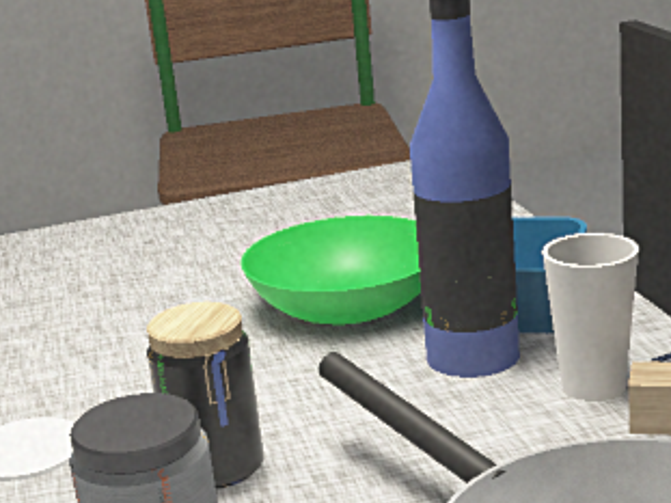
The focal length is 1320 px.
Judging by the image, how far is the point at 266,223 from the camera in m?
1.474

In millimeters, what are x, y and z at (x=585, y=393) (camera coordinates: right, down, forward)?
(188, 108, 1015)

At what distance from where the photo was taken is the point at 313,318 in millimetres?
1165

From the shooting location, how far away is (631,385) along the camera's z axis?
3.125ft

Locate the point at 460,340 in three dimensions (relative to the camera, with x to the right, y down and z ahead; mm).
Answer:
(99, 71, 1062)

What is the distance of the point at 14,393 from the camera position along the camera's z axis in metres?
1.122

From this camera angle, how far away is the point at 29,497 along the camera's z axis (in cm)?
95.4

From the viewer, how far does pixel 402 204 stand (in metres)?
1.488

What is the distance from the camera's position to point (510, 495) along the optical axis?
0.849m

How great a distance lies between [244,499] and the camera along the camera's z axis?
92.6 centimetres

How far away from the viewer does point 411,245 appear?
1267 millimetres

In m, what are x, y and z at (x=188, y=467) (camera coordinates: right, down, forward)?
(-0.087, 0.128, 0.773)
